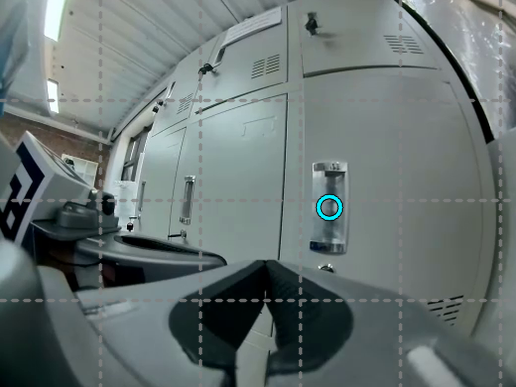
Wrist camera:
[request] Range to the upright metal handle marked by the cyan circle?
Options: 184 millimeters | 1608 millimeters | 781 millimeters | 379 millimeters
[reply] 184 millimeters
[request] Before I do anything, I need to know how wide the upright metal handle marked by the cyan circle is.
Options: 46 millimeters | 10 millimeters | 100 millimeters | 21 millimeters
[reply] 46 millimeters
